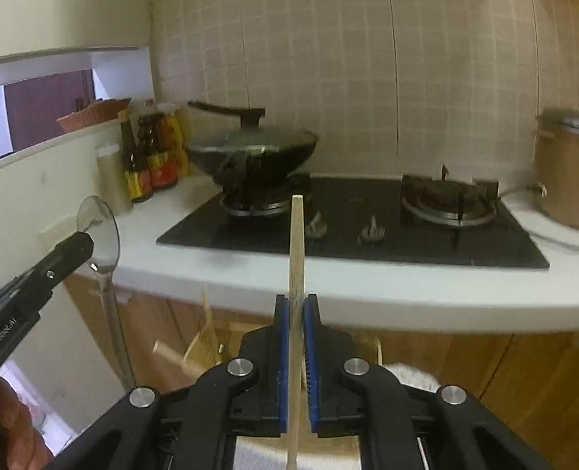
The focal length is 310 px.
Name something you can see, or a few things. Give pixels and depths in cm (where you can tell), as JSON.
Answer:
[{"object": "covered wok", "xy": [255, 152]}, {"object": "chopstick", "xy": [296, 267], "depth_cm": 12.3}, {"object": "beige slotted basket", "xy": [206, 348], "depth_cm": 31.9}, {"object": "brown rice cooker", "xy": [578, 175]}, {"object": "black gas hob", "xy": [349, 231], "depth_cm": 55.9}, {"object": "white counter", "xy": [400, 292], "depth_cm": 39.8}]

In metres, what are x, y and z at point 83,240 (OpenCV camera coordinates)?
(-0.132, 0.004, 0.169)

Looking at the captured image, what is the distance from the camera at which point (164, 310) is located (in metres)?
0.569

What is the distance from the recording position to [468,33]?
633 mm

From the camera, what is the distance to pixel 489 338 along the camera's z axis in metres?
0.392

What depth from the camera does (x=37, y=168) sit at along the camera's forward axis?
0.583 meters

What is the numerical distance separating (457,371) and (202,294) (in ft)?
1.457

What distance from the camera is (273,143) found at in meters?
0.583

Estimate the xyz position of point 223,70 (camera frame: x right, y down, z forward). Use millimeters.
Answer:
(-215, -530, 897)

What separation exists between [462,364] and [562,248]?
298 mm

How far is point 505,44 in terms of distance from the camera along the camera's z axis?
1.990ft

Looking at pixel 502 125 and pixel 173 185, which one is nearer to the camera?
pixel 502 125

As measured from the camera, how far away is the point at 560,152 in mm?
465

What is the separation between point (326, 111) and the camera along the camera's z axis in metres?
0.873

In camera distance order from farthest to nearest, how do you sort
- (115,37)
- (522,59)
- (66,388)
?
(115,37), (66,388), (522,59)

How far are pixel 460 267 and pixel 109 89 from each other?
4.286 ft

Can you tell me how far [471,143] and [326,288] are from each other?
0.688 metres

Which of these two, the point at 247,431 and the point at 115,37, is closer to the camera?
the point at 247,431
